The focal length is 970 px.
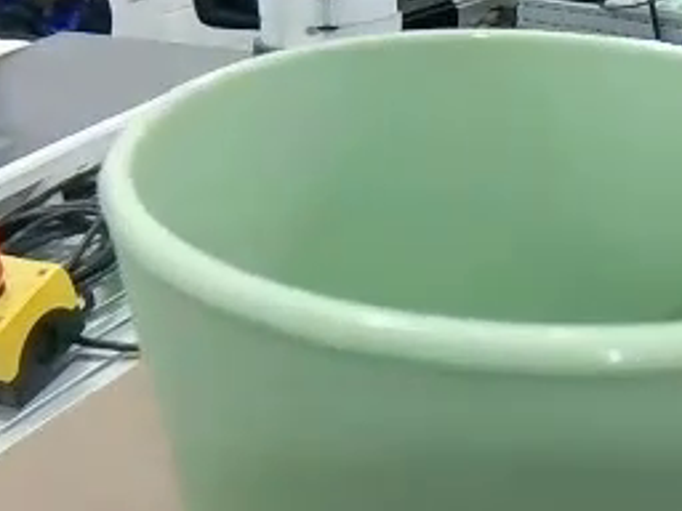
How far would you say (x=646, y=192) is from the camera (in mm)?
124

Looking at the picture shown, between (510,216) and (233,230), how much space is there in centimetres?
4.0

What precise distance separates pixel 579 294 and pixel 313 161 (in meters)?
0.042

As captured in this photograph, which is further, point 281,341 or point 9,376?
point 9,376

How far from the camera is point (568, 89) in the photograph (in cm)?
12.5

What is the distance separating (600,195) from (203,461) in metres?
0.072

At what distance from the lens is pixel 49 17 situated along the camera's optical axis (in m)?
2.432

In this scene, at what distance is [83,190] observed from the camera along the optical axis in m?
0.835

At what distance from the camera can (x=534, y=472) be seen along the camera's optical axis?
0.207 ft

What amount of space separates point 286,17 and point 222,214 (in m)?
0.616

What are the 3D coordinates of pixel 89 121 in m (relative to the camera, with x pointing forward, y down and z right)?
(0.878, -0.124, -0.237)

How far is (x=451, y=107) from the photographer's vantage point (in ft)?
0.418

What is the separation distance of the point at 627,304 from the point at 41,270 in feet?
1.684

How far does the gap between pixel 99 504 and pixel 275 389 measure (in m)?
0.239

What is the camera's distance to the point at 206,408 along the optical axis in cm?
7.4

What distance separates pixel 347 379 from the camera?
6.3 centimetres

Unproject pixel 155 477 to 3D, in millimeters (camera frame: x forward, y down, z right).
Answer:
(298, 69, -60)

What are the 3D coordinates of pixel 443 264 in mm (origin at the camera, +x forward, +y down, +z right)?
(135, 1, 14)

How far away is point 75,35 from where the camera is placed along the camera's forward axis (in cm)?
119.5
